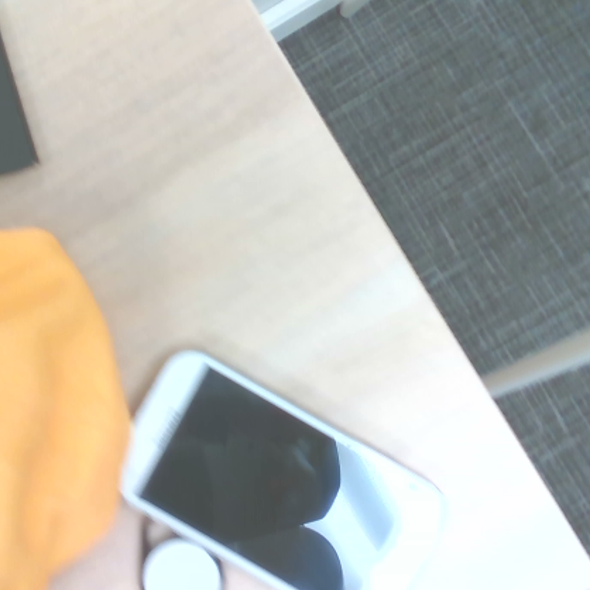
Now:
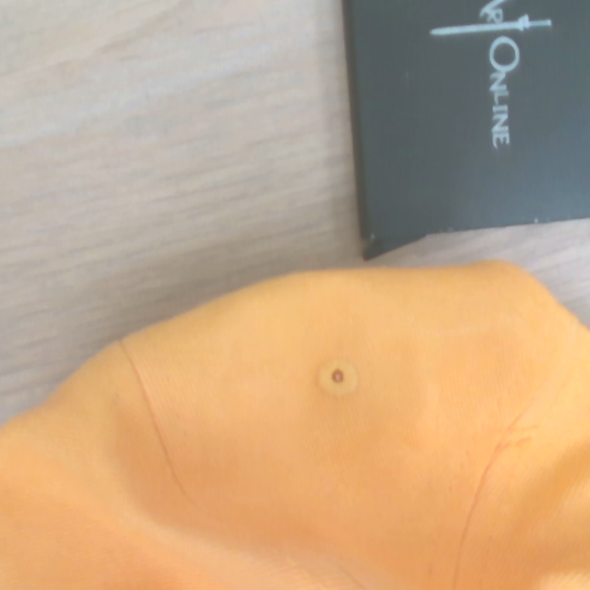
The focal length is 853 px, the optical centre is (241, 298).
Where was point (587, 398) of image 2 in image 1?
out of view
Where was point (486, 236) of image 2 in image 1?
out of view
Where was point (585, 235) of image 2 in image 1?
[36, 179]
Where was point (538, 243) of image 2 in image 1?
[9, 189]
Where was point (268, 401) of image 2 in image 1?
out of view
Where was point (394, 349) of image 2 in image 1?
out of view
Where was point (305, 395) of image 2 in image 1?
out of view
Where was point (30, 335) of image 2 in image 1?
out of view
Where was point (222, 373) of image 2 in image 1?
out of view
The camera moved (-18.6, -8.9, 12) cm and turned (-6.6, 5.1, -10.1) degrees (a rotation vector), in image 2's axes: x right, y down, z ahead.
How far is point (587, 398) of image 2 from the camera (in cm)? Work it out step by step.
Same point in image 1: out of view, so can't triangulate
Estimated depth ~ 18.5 cm
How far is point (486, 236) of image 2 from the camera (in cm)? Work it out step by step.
Same point in image 1: out of view, so can't triangulate
Estimated depth ~ 21.3 cm
